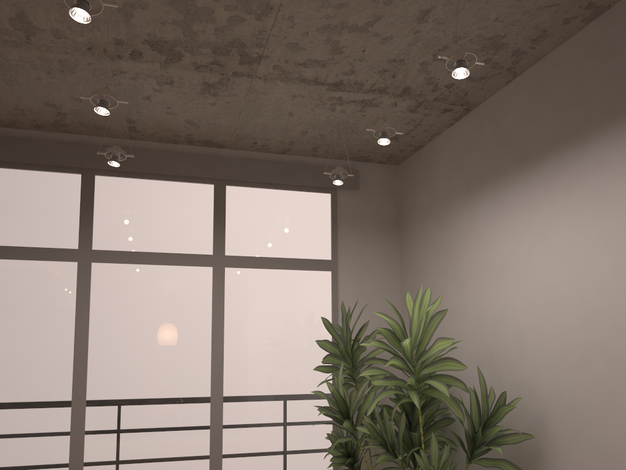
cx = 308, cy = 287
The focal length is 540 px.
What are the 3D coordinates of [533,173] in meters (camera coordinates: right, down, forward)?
(1.32, -0.67, 3.16)

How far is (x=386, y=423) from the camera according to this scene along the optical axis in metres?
3.25

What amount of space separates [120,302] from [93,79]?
164cm

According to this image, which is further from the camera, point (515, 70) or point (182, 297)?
point (182, 297)

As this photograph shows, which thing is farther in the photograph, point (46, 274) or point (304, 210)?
point (304, 210)

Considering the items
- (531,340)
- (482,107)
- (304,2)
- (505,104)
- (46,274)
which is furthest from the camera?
(46,274)

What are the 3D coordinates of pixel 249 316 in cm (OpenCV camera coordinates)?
(-49, 24, 444)

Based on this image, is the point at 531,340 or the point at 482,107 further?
the point at 482,107

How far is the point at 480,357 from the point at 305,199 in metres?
2.00

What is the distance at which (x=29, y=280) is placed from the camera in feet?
13.2

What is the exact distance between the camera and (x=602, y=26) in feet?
8.85

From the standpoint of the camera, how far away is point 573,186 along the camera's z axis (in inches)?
112

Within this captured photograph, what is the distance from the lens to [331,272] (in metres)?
4.67

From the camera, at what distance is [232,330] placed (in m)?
4.39

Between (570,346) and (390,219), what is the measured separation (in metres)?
2.33

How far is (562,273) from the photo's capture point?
2.92 meters

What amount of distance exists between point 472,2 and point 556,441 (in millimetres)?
2299

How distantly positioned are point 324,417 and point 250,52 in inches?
113

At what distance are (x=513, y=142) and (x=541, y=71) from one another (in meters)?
0.43

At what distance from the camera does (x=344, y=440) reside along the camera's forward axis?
372 centimetres

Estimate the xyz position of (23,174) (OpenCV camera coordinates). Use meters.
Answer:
(-2.16, -0.85, 4.08)

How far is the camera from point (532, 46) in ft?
9.81

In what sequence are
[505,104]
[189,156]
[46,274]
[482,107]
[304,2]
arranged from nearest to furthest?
[304,2] → [505,104] → [482,107] → [46,274] → [189,156]
